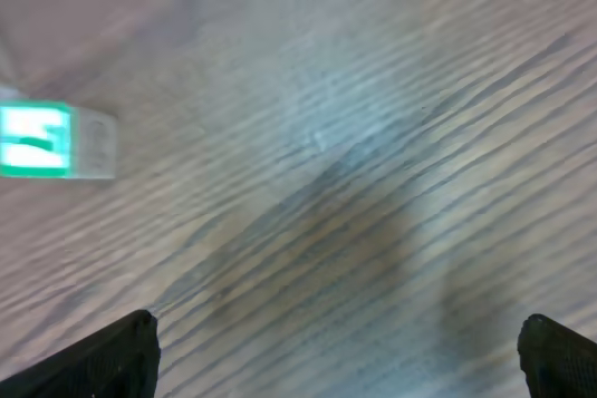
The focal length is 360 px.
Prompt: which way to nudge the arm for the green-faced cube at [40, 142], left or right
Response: left

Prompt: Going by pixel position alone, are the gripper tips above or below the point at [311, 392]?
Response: above

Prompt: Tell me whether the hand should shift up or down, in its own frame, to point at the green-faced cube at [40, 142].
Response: up

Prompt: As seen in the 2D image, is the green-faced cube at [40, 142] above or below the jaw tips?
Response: above

